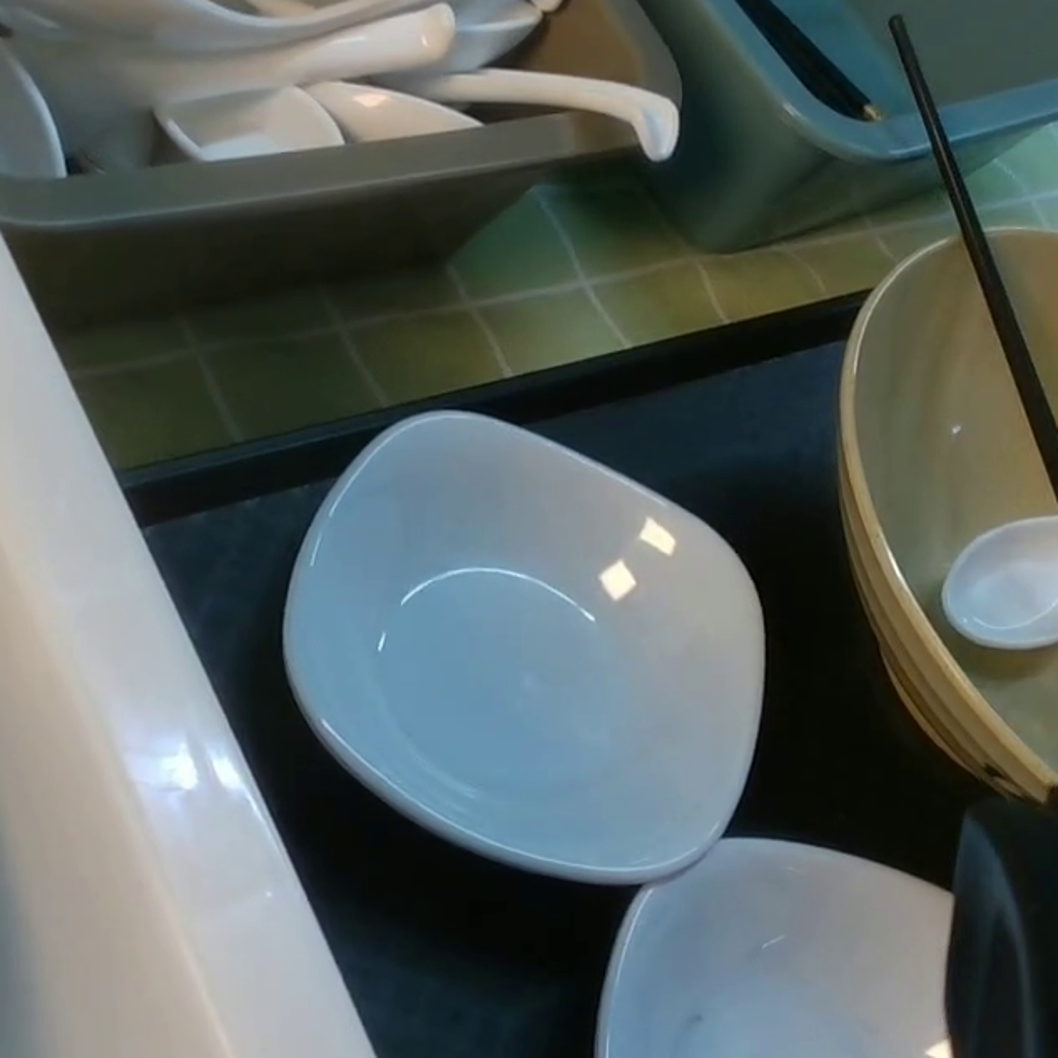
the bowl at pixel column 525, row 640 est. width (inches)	5.1
